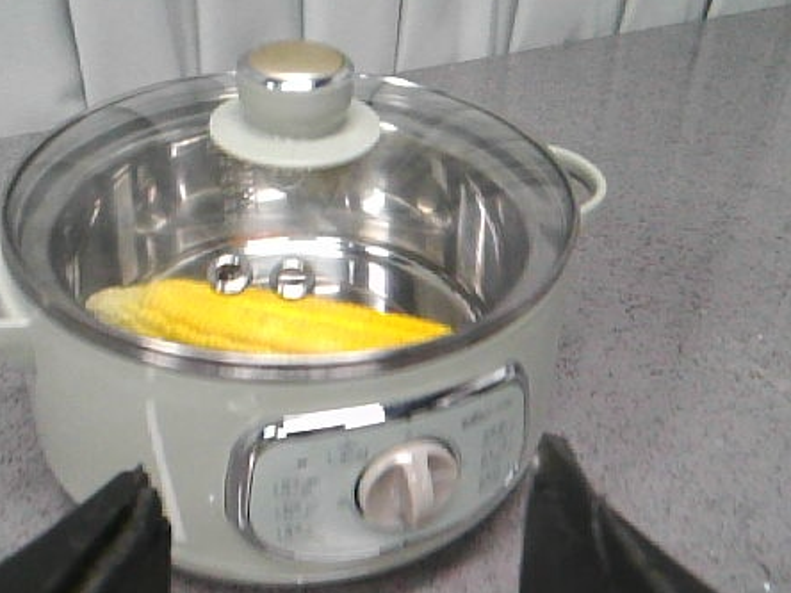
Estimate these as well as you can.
Relative to the round knob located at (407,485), is the corn on the left or the right in the image?
left
Which side is the pot located at (296,175) on compared to the corn in the image, right or left?
right
Would the round knob be narrow enough for fingers opened to 2.2 cm? (Y/N)
N
